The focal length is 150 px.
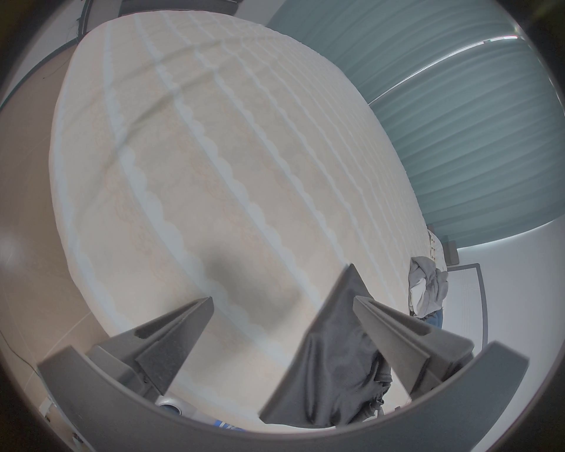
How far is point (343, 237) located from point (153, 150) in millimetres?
261

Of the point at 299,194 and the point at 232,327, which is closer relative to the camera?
the point at 232,327

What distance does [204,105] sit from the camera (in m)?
0.14

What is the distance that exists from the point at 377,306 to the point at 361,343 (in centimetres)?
19.1

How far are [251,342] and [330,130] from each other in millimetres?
385

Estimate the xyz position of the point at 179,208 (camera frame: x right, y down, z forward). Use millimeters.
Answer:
(-85, -14, 112)

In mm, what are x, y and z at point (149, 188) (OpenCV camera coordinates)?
(-109, -31, 100)

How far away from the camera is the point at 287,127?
0.21 metres

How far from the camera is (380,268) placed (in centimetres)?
28.5

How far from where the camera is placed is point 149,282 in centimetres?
8.7

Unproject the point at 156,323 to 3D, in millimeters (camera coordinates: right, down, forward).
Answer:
(-58, 45, 51)

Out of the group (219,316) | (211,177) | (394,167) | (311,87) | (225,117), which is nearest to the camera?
(219,316)

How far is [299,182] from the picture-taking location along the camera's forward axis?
0.20 m

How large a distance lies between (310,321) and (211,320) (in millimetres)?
112

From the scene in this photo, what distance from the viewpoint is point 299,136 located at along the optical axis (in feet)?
0.74

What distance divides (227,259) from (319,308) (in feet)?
0.41

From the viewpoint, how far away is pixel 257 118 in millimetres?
185

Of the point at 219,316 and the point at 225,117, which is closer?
the point at 219,316

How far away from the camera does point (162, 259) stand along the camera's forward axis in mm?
97

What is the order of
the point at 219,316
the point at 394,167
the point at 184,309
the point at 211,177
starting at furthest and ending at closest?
the point at 394,167 → the point at 211,177 → the point at 219,316 → the point at 184,309

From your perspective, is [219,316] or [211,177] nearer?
[219,316]

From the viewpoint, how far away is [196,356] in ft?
0.29

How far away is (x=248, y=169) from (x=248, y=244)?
83 millimetres
